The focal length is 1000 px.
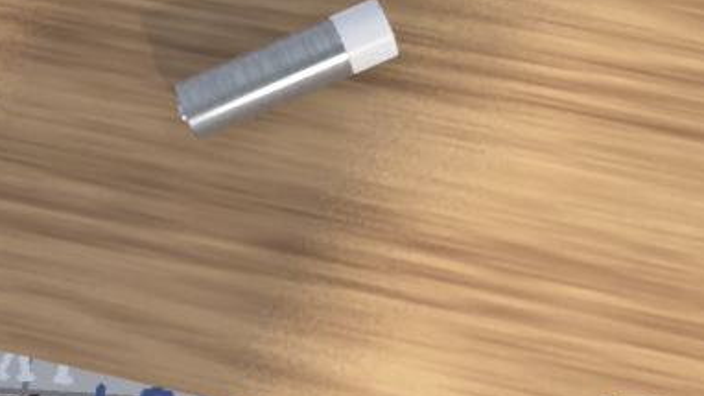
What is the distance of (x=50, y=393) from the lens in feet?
0.735

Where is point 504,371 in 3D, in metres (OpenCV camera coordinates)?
(0.033, 0.038, 0.218)

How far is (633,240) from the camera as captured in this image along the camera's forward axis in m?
0.222

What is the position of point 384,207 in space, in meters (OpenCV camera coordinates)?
(0.007, 0.002, 0.228)

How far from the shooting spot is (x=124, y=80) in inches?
9.39

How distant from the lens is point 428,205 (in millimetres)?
227

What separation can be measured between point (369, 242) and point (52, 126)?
0.261 feet

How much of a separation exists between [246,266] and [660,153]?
0.322ft

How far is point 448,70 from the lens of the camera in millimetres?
234

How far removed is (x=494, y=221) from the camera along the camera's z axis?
0.225 metres

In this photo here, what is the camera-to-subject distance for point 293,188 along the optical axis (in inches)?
9.06

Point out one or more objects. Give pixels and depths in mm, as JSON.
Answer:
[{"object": "battery", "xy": [284, 69], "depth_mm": 222}]

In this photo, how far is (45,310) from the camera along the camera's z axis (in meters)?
0.228
